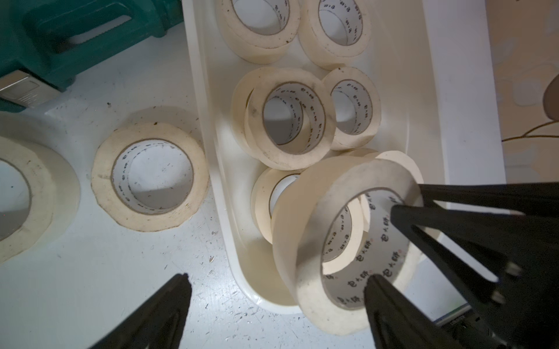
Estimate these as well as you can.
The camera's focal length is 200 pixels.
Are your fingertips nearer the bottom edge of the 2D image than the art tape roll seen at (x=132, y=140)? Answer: Yes.
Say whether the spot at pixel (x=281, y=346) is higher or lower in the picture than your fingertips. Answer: Lower.
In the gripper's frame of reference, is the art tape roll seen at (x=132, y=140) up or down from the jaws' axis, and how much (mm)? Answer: Up by 24 mm.
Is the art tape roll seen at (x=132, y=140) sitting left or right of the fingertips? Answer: Left.
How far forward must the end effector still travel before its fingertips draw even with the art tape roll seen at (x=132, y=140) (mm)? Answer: 141 mm.
